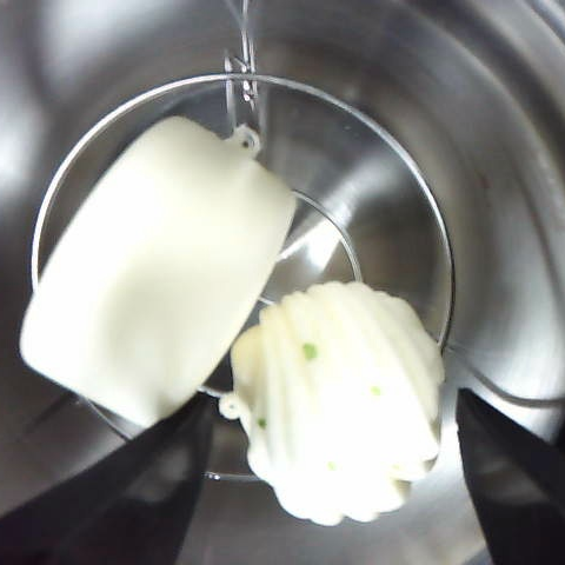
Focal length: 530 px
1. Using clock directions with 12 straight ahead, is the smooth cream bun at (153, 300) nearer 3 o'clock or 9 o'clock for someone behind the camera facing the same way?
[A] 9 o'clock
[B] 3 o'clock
A
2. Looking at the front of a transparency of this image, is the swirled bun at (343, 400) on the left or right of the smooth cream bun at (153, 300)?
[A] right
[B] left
A
